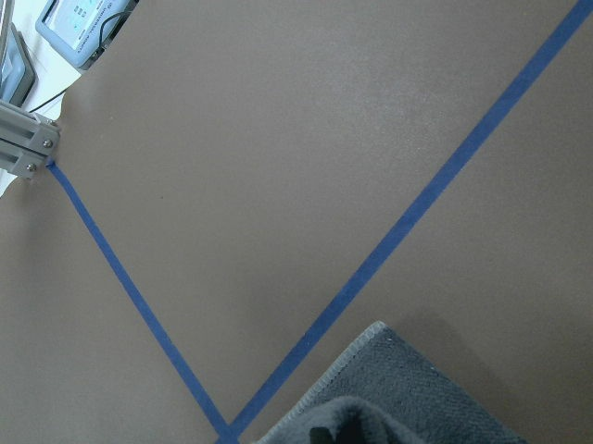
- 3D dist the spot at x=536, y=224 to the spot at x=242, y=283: 190 mm
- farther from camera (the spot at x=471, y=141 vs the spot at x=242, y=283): The spot at x=242, y=283
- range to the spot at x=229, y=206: 332 mm
